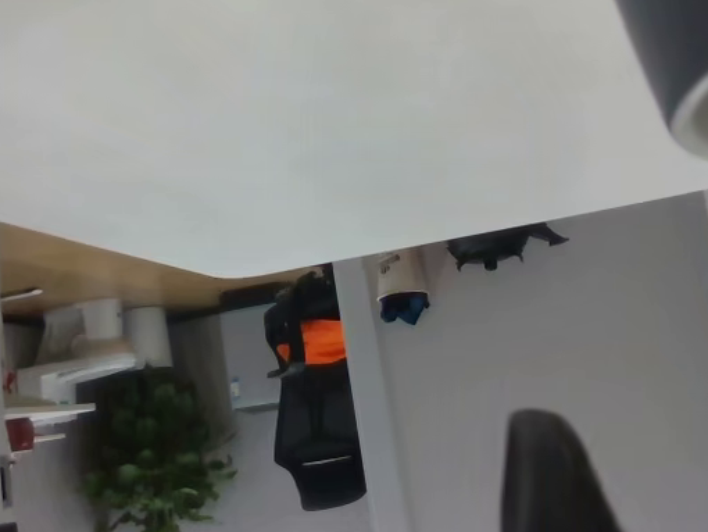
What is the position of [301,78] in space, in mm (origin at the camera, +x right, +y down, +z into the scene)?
(-18, -66, 302)

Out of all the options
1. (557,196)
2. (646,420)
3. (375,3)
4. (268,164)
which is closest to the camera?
(375,3)

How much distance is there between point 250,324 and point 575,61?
438.3 centimetres

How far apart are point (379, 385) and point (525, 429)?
1376mm

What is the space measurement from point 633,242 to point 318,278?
1907mm

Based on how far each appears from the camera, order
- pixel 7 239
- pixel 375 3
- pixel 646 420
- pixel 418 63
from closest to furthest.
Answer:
pixel 375 3, pixel 418 63, pixel 646 420, pixel 7 239

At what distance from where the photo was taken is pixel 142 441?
4.35 m

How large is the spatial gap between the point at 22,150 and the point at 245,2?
0.13 metres

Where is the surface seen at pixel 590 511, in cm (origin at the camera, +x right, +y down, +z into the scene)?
(2.6, 2.7, 9.5)

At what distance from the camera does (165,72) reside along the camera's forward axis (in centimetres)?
28.4

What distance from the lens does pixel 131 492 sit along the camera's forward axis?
4315 millimetres

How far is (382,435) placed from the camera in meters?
1.48

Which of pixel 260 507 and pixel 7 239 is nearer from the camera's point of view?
pixel 7 239

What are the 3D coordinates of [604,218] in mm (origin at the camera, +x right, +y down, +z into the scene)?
(390, -73, 1337)

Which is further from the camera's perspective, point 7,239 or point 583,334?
point 7,239

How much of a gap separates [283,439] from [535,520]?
10.653 ft

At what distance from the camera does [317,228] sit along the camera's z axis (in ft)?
1.71

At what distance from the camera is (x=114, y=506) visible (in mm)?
4283

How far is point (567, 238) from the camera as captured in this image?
136.1cm

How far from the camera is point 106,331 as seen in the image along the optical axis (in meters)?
4.03

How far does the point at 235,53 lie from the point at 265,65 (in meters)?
0.01

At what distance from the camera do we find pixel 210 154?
36.3 cm

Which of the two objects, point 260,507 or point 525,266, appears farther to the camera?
point 260,507
